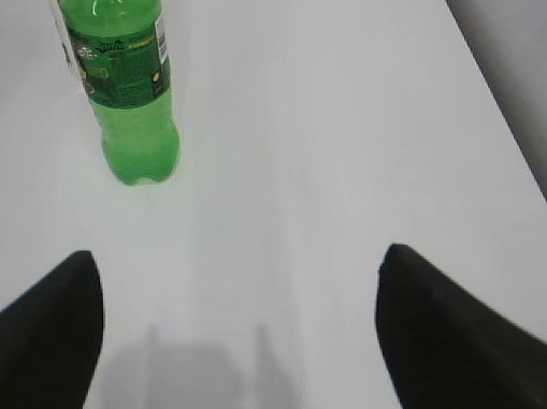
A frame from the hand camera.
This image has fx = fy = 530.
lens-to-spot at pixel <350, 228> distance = 395 mm.
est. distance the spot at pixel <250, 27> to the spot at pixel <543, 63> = 275 mm.
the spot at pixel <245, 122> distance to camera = 459 mm.
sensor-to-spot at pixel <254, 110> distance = 469 mm.
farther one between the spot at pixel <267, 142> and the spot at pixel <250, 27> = The spot at pixel <250, 27>.
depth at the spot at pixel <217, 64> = 505 mm.
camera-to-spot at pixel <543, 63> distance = 476 mm.
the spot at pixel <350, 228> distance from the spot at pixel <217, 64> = 219 mm.
